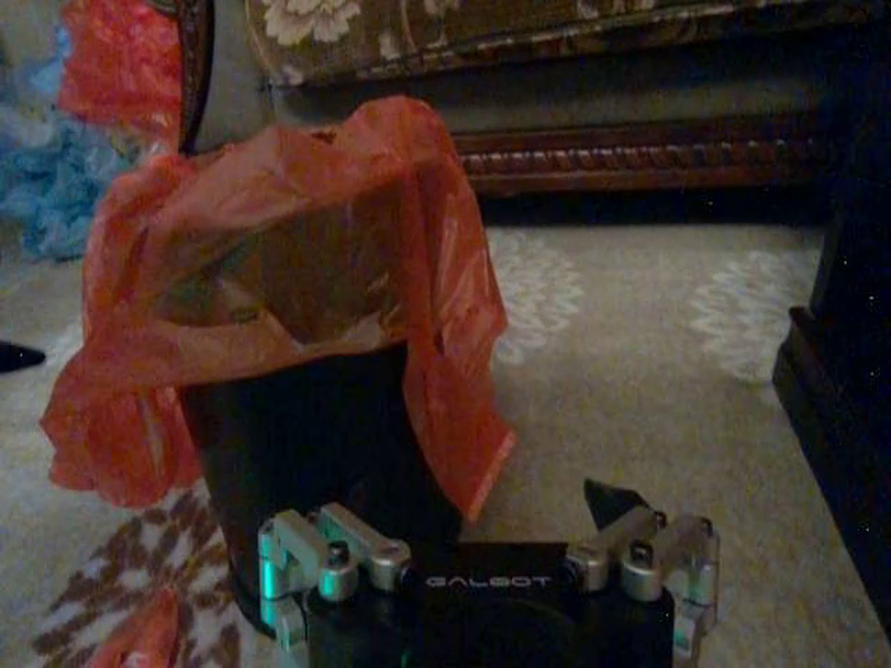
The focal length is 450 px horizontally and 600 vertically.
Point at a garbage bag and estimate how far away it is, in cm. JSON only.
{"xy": [276, 251], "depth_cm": 24.0}
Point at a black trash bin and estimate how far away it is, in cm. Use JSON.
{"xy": [304, 437], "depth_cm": 28.4}
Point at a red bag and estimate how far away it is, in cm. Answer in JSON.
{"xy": [121, 80], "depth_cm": 103.6}
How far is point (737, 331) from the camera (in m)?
0.61
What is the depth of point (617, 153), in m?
0.80
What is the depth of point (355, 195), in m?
0.25
